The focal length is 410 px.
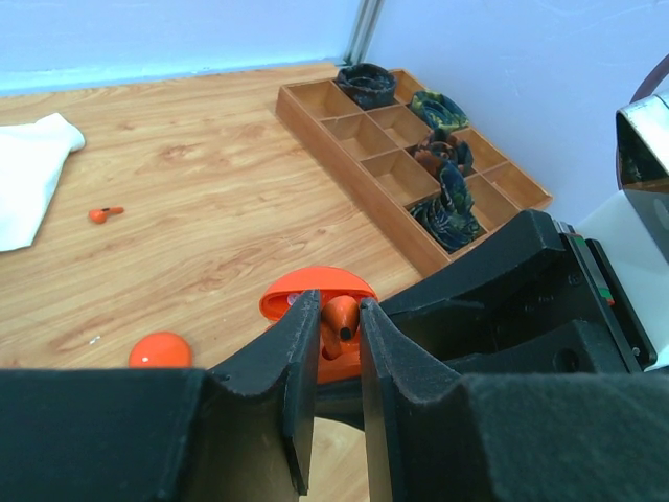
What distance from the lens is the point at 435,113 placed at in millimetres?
647

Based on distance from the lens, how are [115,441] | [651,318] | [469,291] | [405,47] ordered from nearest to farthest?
[115,441] < [651,318] < [469,291] < [405,47]

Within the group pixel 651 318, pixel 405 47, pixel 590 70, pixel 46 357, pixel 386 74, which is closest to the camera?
pixel 651 318

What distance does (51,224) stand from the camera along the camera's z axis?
399 mm

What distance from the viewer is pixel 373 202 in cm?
51.6

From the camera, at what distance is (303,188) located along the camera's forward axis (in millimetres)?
533

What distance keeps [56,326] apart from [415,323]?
1.061 ft

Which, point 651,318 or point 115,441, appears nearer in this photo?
point 115,441

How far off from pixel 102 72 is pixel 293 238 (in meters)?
0.37

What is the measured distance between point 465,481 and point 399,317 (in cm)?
13.7

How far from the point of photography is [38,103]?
0.49m

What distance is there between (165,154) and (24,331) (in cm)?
25.4

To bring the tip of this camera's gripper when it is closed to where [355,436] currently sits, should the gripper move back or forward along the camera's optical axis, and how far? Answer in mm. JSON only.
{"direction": "forward", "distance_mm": 209}

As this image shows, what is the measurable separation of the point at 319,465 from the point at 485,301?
0.797 ft

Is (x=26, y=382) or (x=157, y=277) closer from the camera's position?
(x=26, y=382)

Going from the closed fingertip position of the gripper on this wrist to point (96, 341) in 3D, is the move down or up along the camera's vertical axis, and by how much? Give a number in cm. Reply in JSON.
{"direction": "down", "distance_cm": 5.5}

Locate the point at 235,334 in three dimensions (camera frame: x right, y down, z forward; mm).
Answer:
(-99, 75, 385)

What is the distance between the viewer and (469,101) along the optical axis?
2.218ft

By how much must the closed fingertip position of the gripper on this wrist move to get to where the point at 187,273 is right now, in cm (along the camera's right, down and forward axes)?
(-15.3, 0.0, 26.0)

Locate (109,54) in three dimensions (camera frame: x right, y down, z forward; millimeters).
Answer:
(-317, -273, 552)

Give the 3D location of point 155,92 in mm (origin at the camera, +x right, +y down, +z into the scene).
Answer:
(-260, -226, 566)

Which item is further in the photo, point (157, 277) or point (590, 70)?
point (590, 70)

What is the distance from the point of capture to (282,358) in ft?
0.29

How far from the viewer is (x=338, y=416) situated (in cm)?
17.3

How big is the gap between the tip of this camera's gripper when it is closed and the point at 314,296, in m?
0.01

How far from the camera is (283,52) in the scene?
0.73 metres

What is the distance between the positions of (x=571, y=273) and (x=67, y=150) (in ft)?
1.62
